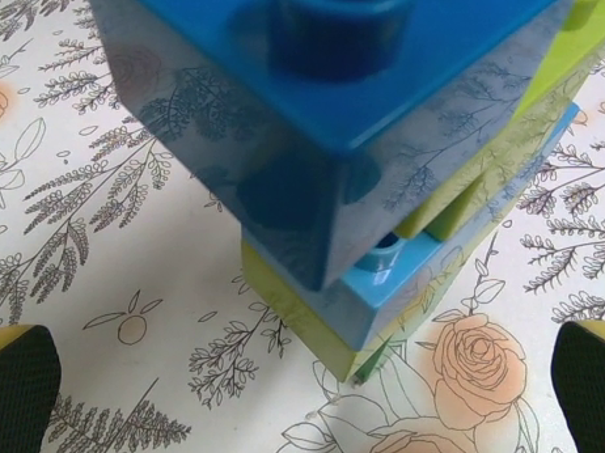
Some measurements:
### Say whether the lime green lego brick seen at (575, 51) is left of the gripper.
No.

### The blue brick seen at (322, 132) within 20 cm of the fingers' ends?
Yes.

